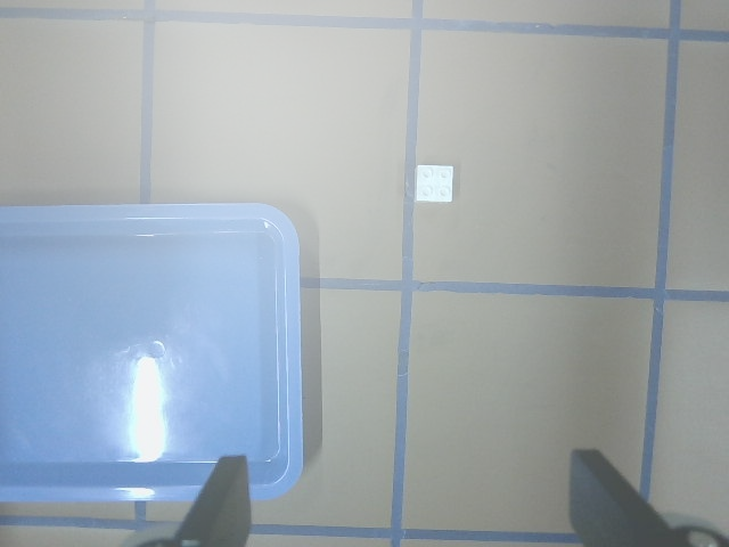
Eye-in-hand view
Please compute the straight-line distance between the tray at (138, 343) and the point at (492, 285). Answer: 339 millimeters.
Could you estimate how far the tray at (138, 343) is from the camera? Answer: 500 millimeters.
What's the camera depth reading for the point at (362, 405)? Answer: 505 millimeters.
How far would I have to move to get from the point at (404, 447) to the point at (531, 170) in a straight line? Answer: 288 millimeters.
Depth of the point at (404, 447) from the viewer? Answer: 508 millimeters.
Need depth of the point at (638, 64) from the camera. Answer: 489 millimeters.
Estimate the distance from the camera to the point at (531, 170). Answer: 494 millimeters.
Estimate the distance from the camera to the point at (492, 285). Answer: 500 millimeters.
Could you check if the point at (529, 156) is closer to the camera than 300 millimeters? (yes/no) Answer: No.
